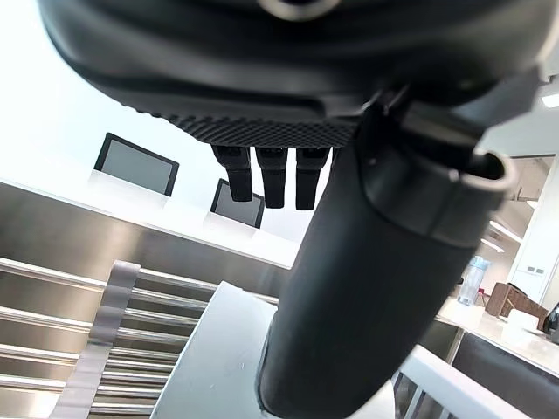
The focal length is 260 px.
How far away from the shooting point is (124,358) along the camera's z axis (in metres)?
0.205

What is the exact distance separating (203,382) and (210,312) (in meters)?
0.033

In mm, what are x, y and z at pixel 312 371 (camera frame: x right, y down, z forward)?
(6, 39, 68)

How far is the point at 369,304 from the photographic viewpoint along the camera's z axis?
0.055 m

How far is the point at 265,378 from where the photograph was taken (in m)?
0.081

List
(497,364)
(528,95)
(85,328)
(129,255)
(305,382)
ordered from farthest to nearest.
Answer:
(497,364) > (129,255) > (85,328) > (305,382) > (528,95)

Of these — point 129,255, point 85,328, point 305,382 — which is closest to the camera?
point 305,382

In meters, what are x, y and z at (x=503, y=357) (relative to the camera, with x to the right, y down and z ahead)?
(0.361, 0.231, 0.438)

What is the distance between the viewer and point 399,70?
42 millimetres

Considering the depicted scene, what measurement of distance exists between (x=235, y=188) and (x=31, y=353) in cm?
18.1

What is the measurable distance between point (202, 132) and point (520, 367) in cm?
58.3

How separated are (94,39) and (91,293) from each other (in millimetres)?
300

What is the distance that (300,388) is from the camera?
7.4cm

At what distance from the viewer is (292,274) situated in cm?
7.0

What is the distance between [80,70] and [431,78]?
6.0cm

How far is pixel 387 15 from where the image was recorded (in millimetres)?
36

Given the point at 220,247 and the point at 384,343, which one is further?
the point at 220,247

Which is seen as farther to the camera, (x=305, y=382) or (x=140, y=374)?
(x=140, y=374)

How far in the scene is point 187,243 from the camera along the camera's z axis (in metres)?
0.310

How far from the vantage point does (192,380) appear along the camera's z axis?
12.5cm

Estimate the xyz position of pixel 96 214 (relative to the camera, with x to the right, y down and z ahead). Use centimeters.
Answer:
(-20.4, -0.8, 27.4)

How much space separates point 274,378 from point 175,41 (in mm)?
85

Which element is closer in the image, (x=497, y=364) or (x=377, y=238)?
(x=377, y=238)
